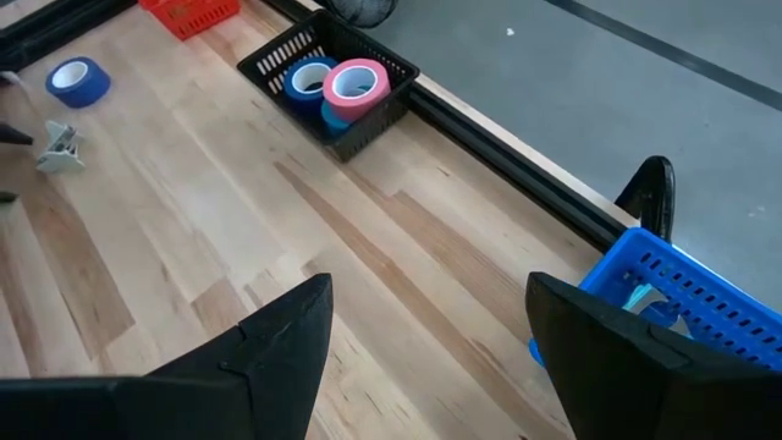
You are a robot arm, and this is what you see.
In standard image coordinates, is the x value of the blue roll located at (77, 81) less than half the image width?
yes

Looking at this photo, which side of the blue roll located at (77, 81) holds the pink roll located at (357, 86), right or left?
right

